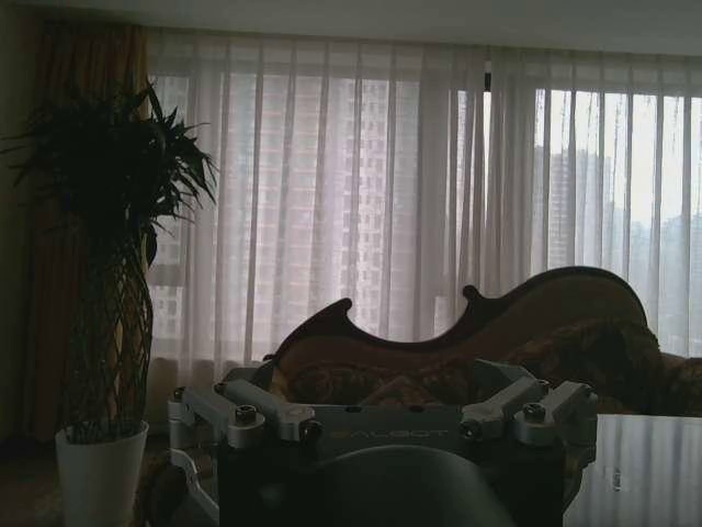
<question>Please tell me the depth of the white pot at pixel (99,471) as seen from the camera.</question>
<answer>Approximately 156 centimetres.</answer>
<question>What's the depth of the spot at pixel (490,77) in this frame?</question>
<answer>Approximately 252 centimetres.</answer>
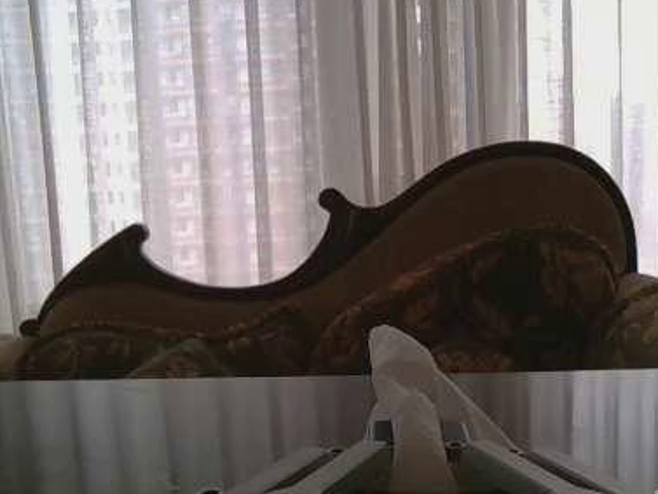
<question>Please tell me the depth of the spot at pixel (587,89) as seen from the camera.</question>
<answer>Approximately 230 centimetres.</answer>
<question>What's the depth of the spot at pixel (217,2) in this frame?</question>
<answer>Approximately 240 centimetres.</answer>
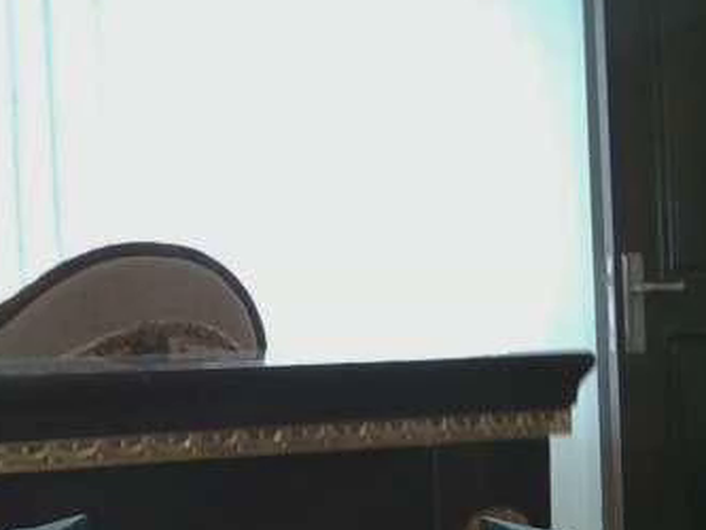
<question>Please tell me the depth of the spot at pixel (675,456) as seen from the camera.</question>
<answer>Approximately 188 centimetres.</answer>
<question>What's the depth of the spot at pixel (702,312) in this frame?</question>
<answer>Approximately 190 centimetres.</answer>
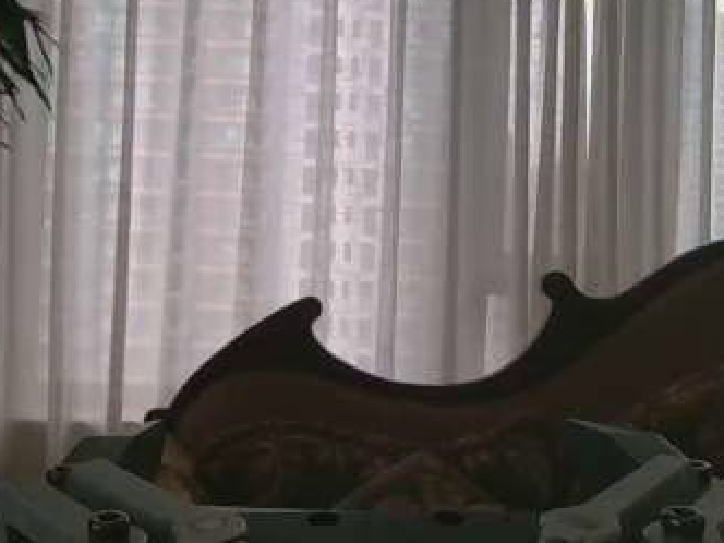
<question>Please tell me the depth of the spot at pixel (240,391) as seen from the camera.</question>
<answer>Approximately 180 centimetres.</answer>
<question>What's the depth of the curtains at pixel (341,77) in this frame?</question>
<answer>Approximately 243 centimetres.</answer>
